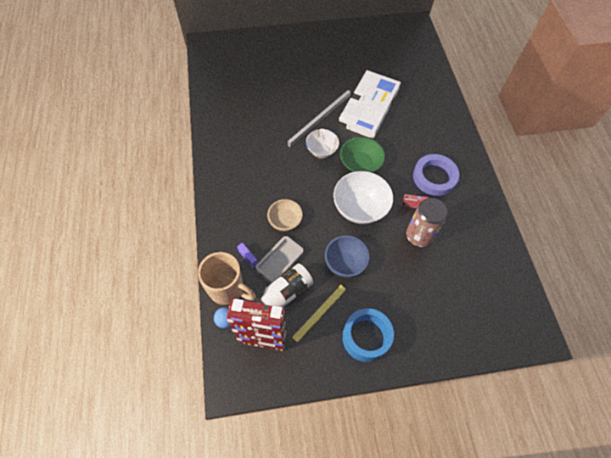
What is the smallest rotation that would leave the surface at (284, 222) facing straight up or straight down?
About 0 degrees.
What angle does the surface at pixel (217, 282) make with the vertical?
About 89 degrees.
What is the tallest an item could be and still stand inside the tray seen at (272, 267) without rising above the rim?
About 13 millimeters.
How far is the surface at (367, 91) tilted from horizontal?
About 0 degrees.
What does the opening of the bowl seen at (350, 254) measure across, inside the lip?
About 92 millimeters.
